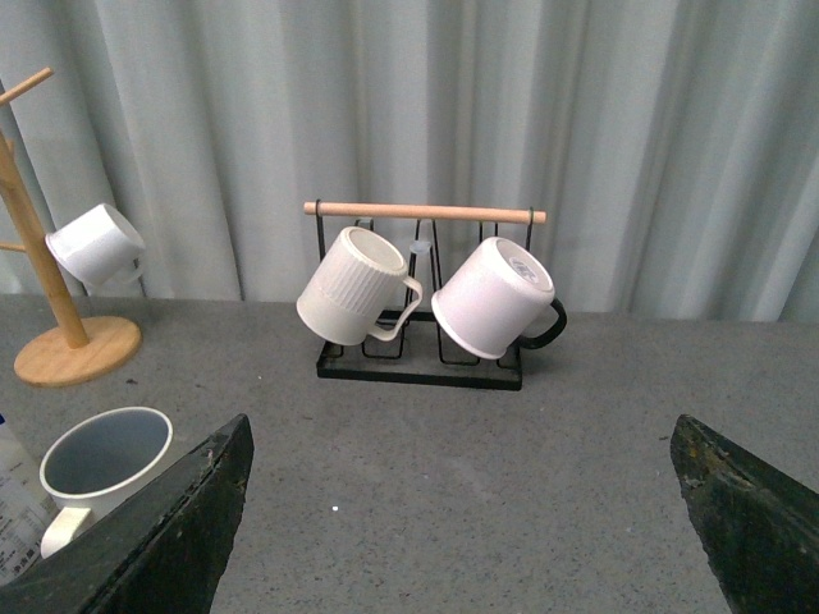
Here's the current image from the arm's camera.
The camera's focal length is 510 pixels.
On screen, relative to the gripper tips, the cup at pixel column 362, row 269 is higher.
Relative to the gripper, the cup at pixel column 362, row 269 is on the left.
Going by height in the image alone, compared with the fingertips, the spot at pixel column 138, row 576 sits lower.
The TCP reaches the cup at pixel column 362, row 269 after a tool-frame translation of 5.4 cm left, 13.4 cm down and 35.8 cm forward.
